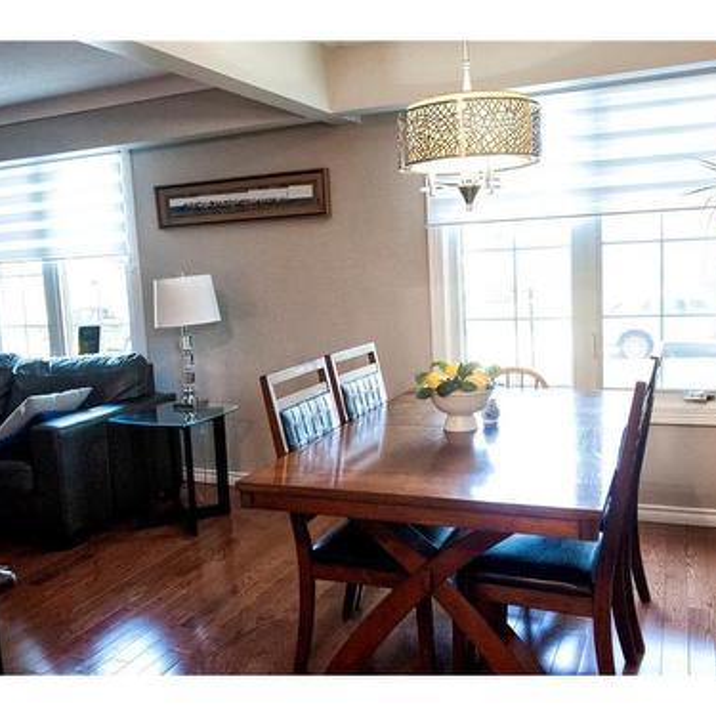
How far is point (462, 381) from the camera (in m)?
2.56
